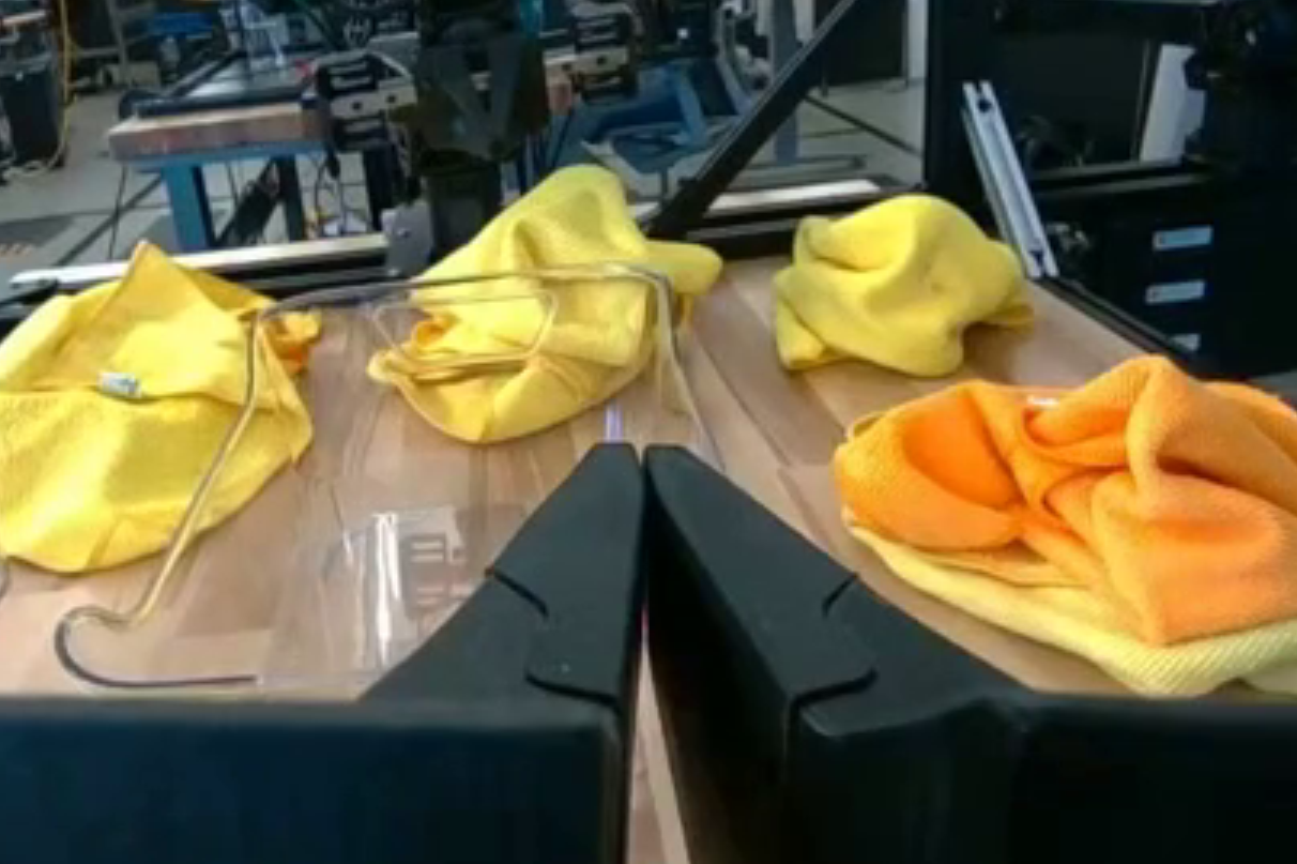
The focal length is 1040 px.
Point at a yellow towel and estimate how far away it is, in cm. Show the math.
Pixel: (900, 277)
Opposite edges: (775, 285), (1022, 285)
Size in pixels = 1022 - 775 = 247 px
Actual size ≈ 14.0 cm
Depth = focal length × actual size / size in pixels = 1040 × 14.0 / 247 = 58.9 cm
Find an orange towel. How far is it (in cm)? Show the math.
Pixel: (1147, 486)
Opposite edges: (1107, 599), (1187, 379)
Size in pixels = √((1187 - 1107)² + (599 - 379)²) = 234 px
Actual size ≈ 7.6 cm
Depth = focal length × actual size / size in pixels = 1040 × 7.6 / 234 = 33.8 cm
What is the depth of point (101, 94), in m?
5.13
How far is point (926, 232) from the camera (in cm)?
55.4
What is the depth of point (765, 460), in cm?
49.5
